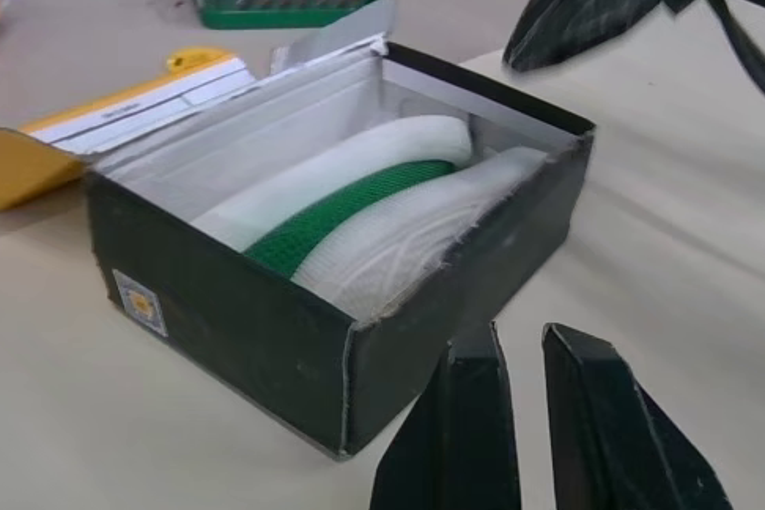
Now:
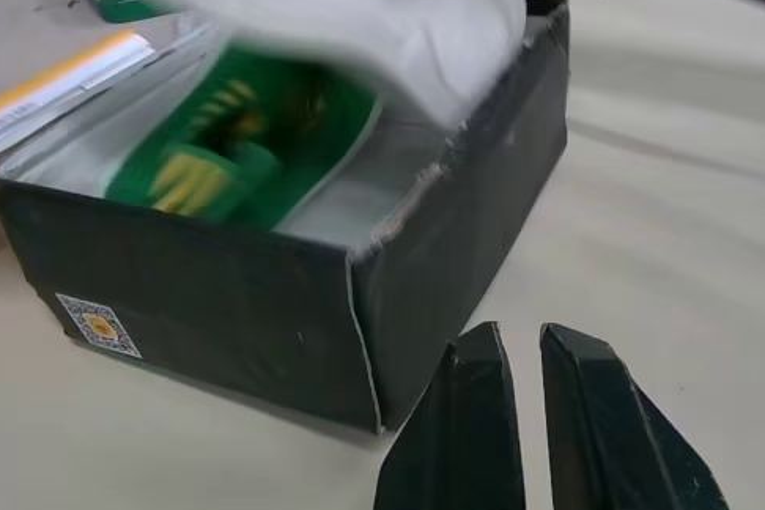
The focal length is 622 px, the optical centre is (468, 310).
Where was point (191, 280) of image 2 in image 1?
[225, 295]
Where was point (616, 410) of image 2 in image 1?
on the gripper
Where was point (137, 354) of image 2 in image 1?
[164, 333]
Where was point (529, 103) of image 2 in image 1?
[540, 207]
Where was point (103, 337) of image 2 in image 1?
[139, 312]
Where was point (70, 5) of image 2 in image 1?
[177, 5]
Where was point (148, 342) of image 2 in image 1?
[177, 327]
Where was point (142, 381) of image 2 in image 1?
[161, 359]
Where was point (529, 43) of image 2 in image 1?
[552, 161]
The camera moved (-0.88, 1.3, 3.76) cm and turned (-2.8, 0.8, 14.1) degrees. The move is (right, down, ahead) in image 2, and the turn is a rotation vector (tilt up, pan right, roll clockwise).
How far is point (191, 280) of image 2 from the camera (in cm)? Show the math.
Match in image 1: (225, 295)
Lens distortion: small
Without the rotation = (225, 295) rotated by (2.8, -0.8, -14.1) degrees = (215, 326)
Parallax in y = 326 - 280 = 46 px
Pixels from centre = 326 - 310 = 16 px
Depth = (focal length * move down - pixels from centre * move ahead) / parallax = (622 * 1.3 - 16 * 3.76) / 46 = (808.6 - 60.16) / 46 = 748.44 / 46 = 16.3 cm
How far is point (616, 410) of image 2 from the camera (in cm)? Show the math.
Match in image 1: it moves with the camera, so can't triangulate
Estimated depth ≈ 7.1 cm
